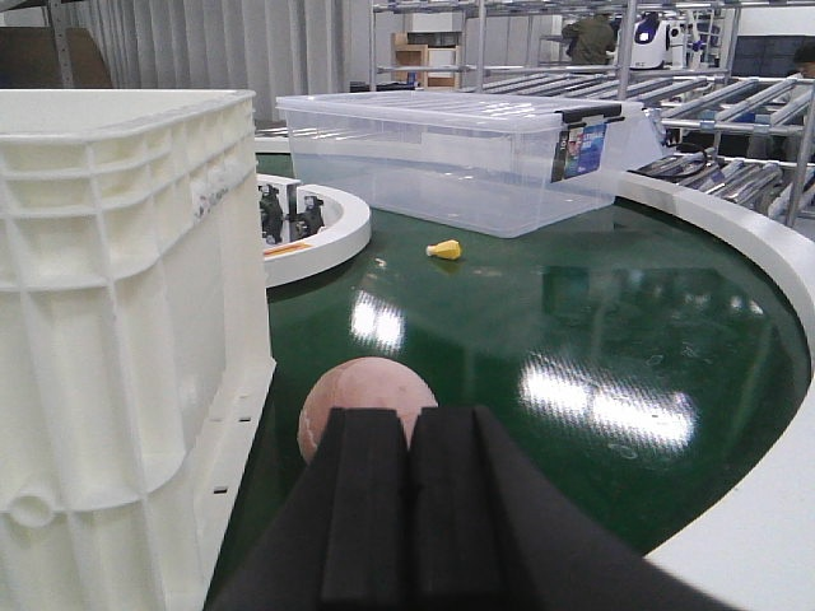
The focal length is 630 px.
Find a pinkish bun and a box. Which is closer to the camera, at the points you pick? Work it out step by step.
Pinkish bun: at (363, 395), depth ≈ 34.9 cm
Box: at (122, 332), depth ≈ 22.6 cm
Comparison: 22.6 < 34.9
Closer: box
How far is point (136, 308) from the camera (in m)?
0.232
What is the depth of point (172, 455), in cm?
25.7
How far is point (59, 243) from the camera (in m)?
0.205
